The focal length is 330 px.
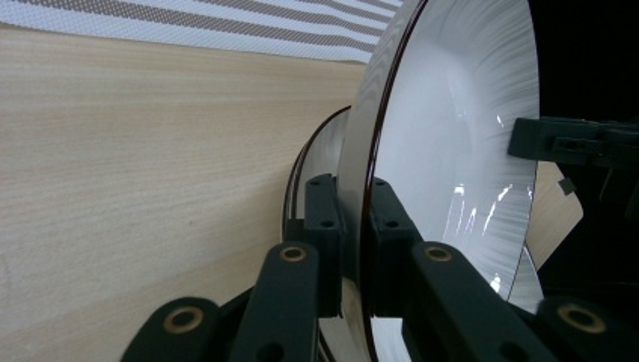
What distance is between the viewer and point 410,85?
14.9 centimetres

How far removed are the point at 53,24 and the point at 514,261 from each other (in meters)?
0.273

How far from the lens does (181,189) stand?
14.9cm

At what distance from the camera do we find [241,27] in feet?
0.708

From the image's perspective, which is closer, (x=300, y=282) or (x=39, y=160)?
(x=300, y=282)

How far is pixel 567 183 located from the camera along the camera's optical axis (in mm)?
445

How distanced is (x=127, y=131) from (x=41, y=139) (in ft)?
0.099

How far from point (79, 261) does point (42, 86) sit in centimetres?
7.6

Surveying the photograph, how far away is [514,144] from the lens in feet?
0.650

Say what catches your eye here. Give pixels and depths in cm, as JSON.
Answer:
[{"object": "plate", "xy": [452, 151], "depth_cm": 18.5}]

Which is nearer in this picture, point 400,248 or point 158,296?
point 400,248

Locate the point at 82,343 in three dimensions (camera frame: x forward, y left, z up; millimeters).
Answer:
(108, 79, -54)

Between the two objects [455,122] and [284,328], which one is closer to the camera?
[284,328]

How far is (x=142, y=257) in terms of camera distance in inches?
5.06

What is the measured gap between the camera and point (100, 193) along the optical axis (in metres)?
0.129

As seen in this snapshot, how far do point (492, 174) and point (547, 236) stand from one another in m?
0.212

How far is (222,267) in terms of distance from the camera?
144 mm

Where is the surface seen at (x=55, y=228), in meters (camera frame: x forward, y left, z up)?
(0.117, 0.095, -0.017)
